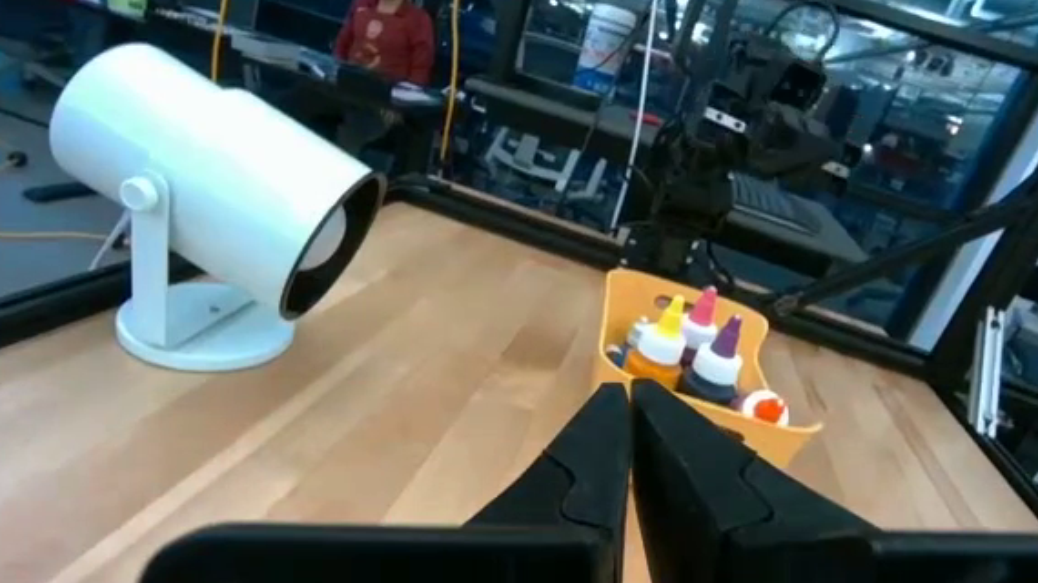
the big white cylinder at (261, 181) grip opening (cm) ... 9.2
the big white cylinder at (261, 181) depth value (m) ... 0.315
